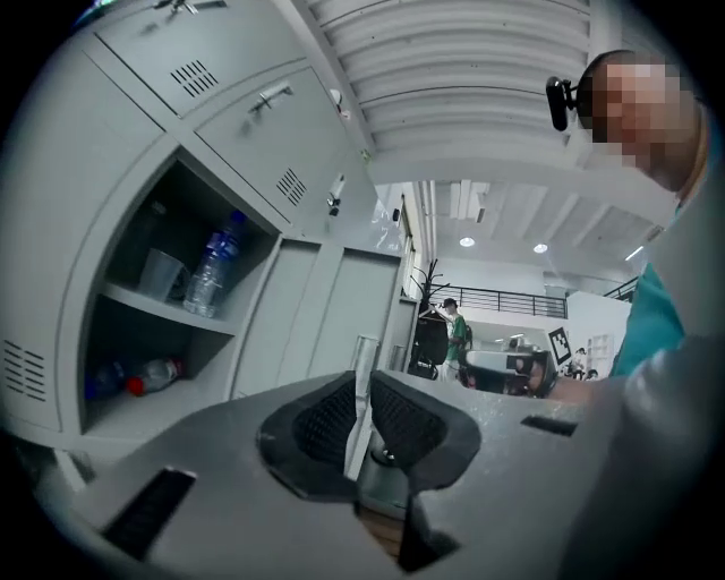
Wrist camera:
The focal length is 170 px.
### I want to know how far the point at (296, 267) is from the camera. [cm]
around 31.1 centimetres

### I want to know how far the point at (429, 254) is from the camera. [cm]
around 642.8 centimetres

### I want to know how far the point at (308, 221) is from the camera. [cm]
around 39.2 centimetres

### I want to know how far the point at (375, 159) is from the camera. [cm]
around 143.5 centimetres

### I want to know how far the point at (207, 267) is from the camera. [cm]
around 26.0 centimetres

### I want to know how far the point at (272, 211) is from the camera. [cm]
around 29.6 centimetres

